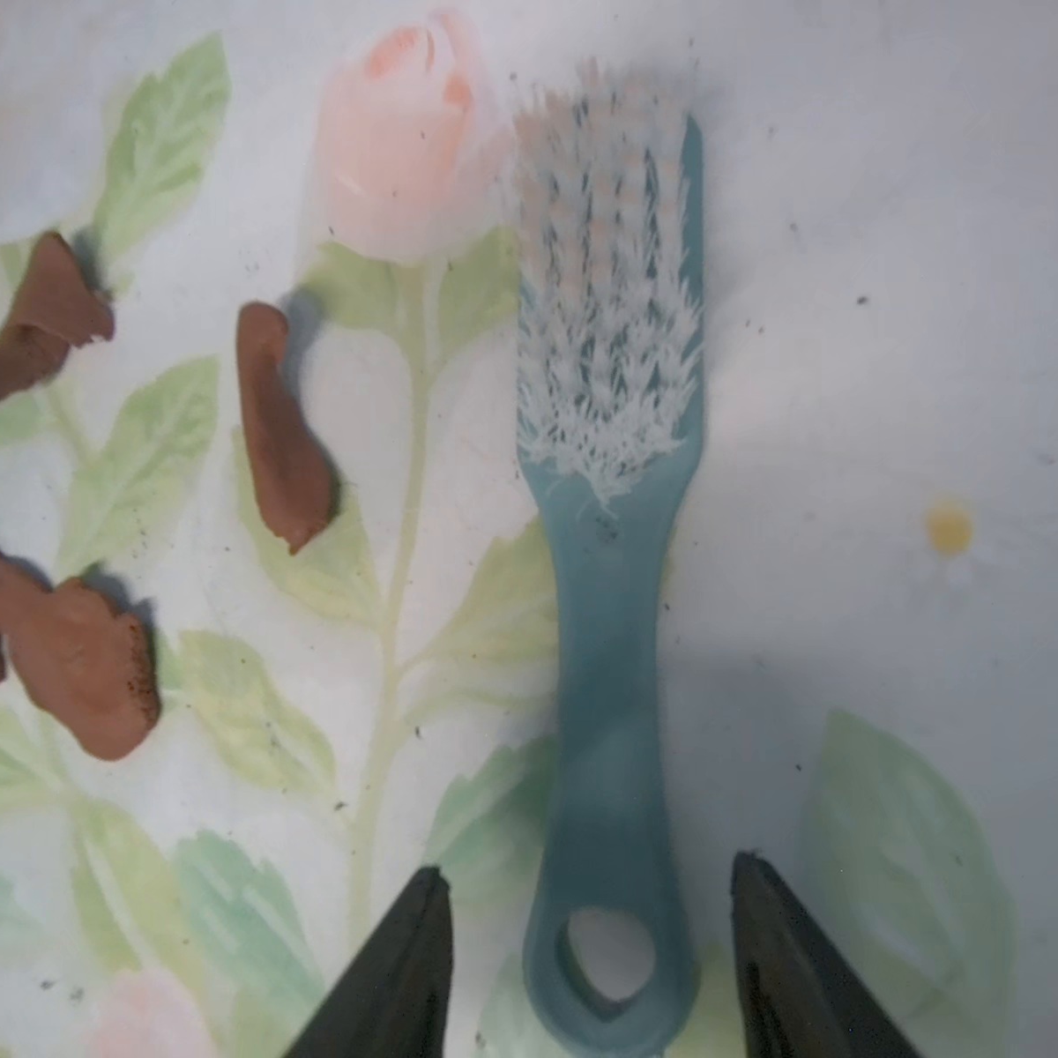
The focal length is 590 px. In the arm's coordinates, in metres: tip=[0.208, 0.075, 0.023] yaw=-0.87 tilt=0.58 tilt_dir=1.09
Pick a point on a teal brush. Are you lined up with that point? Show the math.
Teal brush: at (611, 141)
Going straight down, the gripper lands at: (596, 848)
Gap right in the image ≈ 0.002 m
Gap up in the image ≈ 0.126 m
Image right, in the arm's axes = (cos(yaw), sin(yaw)) = (cos(-0.87), sin(-0.87)) = (0.645, -0.764)
Image up, in the arm's axes = (-sin(yaw), cos(yaw)) = (0.764, 0.645)
Move = gap right × image right + gap up × image up = 0.002 × (0.645, -0.764) + 0.126 × (0.764, 0.645) = (0.098, 0.080) m
Goal = tip + move = (0.208, 0.075) + (0.098, 0.080) = (0.306, 0.155) m
Distance to move = √(0.098² + 0.080²) = 0.127 m
Lined up (within 0.02 m)? 0.127 ≥ 0.02, so no
